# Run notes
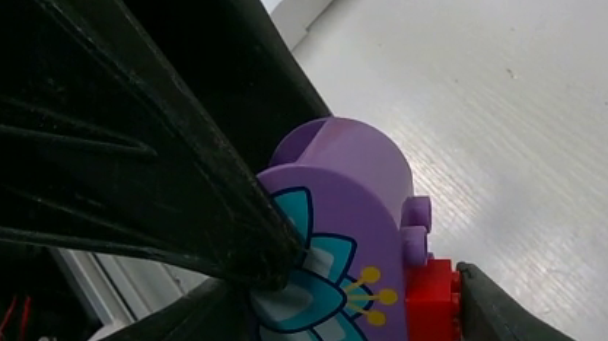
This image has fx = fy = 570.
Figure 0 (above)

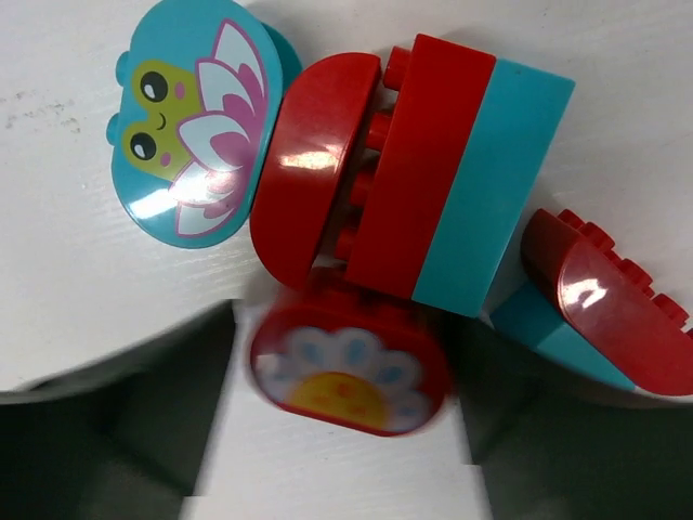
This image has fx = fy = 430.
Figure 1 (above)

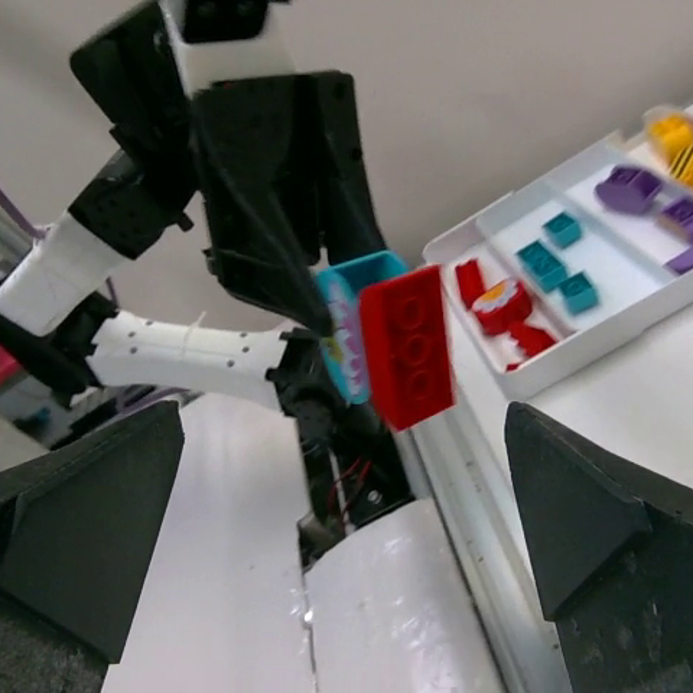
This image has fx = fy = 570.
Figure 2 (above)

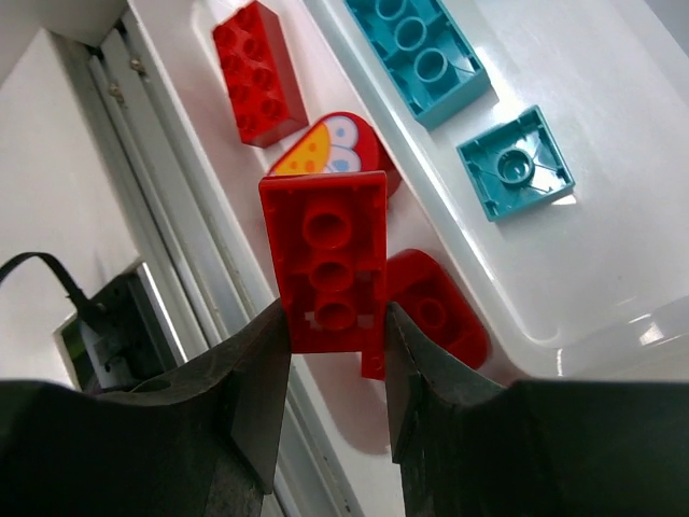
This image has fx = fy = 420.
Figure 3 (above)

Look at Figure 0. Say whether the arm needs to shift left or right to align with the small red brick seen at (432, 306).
right

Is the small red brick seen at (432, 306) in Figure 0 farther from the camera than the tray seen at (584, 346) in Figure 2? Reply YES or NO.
NO

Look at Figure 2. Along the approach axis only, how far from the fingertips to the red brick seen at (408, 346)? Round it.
6 cm

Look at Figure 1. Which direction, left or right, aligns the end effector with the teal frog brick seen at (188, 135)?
left

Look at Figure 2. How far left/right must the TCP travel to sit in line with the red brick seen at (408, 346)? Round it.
2 cm to the right

